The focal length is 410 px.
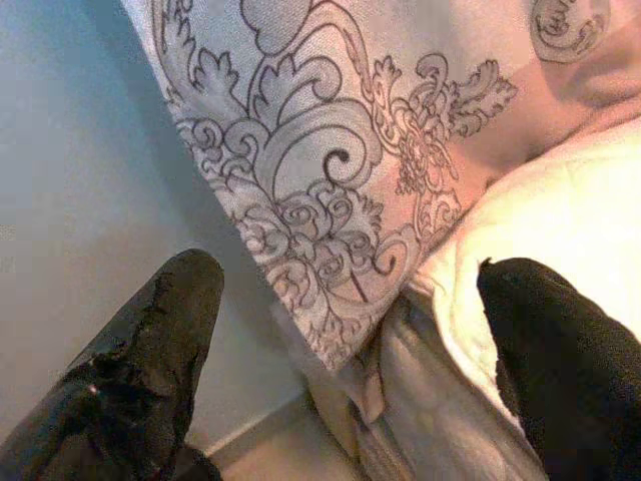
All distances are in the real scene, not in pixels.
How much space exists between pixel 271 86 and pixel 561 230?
0.249m

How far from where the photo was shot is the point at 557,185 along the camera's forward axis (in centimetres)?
34.7

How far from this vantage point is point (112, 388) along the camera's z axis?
0.191 feet

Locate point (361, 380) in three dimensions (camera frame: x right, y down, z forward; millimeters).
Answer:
(37, 136, 380)

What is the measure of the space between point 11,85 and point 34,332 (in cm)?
24.6

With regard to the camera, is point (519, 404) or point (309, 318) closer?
point (519, 404)

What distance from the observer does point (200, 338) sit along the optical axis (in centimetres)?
8.2

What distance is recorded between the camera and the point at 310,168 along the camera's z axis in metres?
0.225

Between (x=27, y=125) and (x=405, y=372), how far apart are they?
1.115 feet

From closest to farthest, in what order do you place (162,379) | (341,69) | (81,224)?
1. (162,379)
2. (341,69)
3. (81,224)

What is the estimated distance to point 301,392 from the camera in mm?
840

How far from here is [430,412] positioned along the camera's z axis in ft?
0.970

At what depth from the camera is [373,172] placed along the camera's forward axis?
0.773 ft

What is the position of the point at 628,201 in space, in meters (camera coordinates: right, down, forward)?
(0.248, -0.027, 0.326)

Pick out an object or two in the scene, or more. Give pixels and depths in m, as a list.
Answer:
- patterned blanket (330, 169): 0.226 m

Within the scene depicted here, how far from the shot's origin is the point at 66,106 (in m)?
0.303

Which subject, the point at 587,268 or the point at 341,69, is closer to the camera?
the point at 341,69

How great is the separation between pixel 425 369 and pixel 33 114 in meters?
0.345
